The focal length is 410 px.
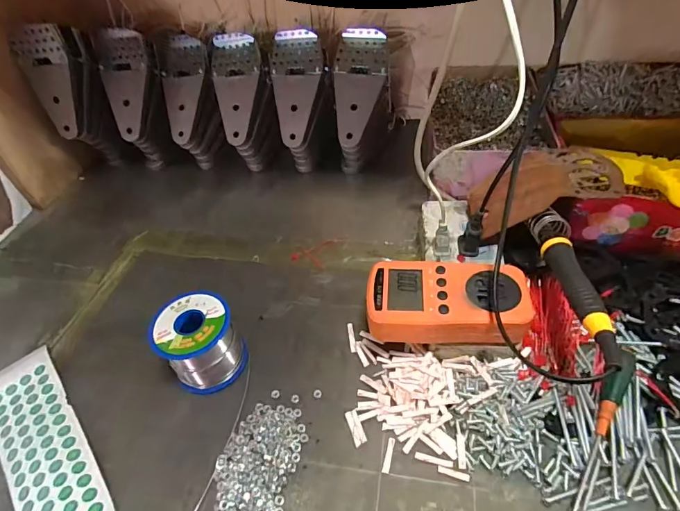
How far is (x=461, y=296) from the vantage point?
328 millimetres

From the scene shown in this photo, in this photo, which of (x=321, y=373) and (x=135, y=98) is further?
(x=135, y=98)

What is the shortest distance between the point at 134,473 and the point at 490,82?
0.61 metres

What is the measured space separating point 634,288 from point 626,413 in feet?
0.40

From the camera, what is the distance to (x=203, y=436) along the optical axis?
33.4 cm

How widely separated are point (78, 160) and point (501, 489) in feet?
2.20

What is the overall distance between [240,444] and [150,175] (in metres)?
0.44

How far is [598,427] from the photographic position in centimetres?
30.2

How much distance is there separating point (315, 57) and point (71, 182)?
400mm

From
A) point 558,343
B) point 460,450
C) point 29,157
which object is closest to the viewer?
point 460,450

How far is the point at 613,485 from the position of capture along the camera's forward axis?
0.28m

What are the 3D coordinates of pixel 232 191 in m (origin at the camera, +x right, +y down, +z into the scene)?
(-0.152, -0.089, 0.577)

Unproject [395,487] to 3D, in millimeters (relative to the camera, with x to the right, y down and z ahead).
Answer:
(40, 169, 298)

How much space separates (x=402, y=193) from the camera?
0.54 meters

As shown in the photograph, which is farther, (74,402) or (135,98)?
(135,98)

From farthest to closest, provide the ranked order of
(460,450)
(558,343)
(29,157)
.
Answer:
1. (29,157)
2. (558,343)
3. (460,450)

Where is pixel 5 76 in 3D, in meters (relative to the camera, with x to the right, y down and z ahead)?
(-0.406, -0.218, 0.498)

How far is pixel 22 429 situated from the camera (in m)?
0.35

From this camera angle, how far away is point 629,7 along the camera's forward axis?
1.667 feet

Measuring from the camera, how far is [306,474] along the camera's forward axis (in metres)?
0.31

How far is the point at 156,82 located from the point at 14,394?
414mm

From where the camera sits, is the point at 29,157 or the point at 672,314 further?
the point at 29,157

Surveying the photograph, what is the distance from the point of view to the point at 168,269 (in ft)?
1.54
